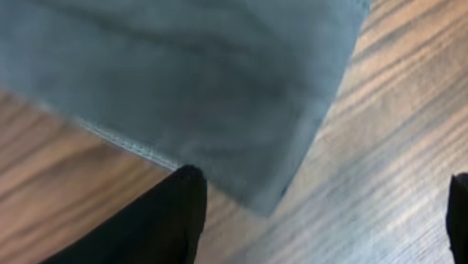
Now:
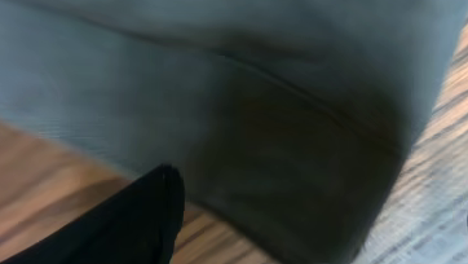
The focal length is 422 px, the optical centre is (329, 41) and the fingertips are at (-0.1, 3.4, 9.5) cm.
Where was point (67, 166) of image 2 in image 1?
[64, 137]
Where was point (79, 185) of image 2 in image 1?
[71, 152]
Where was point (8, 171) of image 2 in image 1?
[14, 141]
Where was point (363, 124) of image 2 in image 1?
[290, 103]
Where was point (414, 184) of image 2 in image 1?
[326, 149]
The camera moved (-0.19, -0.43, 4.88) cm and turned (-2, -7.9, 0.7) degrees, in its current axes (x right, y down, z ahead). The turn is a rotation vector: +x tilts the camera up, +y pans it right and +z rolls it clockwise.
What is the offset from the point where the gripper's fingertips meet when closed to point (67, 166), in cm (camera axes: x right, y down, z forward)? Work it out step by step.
Same point in image 1: (64, 137)
Lens distortion: small
Corrected for the turn = (64, 137) rotated by (2, 7.9, -0.7) degrees = (142, 118)
Parallax in x = 142 - 67 = 75 px
Pixels from centre = 142 - 329 = -187 px
Depth = (focal length * move right - pixels from centre * move ahead) / parallax = (422 * (-0.19) - (-187) * 4.88) / 75 = (-80.18 - (-912.56)) / 75 = 832.38 / 75 = 11.1 cm
Right of the camera = (x - centre x) * depth / focal length = (67 - 329) * 11.1 / 422 = -6.9 cm
Down from the camera = (y - centre y) * depth / focal length = (166 - 41) * 11.1 / 422 = 3.3 cm
From the fingertips = (right, down, depth) - fingertips = (-6.9, 3.3, 11.1) - (-0.1, 3.4, 9.5) = (-6.8, -0.1, 1.6) cm
Between the fingers? no
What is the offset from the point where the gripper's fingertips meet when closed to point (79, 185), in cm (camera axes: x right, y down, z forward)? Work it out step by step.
Same point in image 1: (71, 152)
Lens distortion: small
Corrected for the turn = (71, 152) rotated by (2, 7.9, -0.7) degrees = (148, 132)
Parallax in x = 148 - 79 = 69 px
Pixels from centre = 148 - 329 = -181 px
Depth = (focal length * move right - pixels from centre * move ahead) / parallax = (422 * (-0.19) - (-181) * 4.88) / 69 = (-80.18 - (-883.28)) / 69 = 803.1 / 69 = 11.6 cm
Right of the camera = (x - centre x) * depth / focal length = (79 - 329) * 11.6 / 422 = -6.9 cm
Down from the camera = (y - centre y) * depth / focal length = (185 - 41) * 11.6 / 422 = 4.0 cm
From the fingertips = (right, down, depth) - fingertips = (-6.9, 4.0, 11.6) - (-0.1, 3.4, 9.5) = (-6.8, 0.6, 2.1) cm
Between the fingers? no
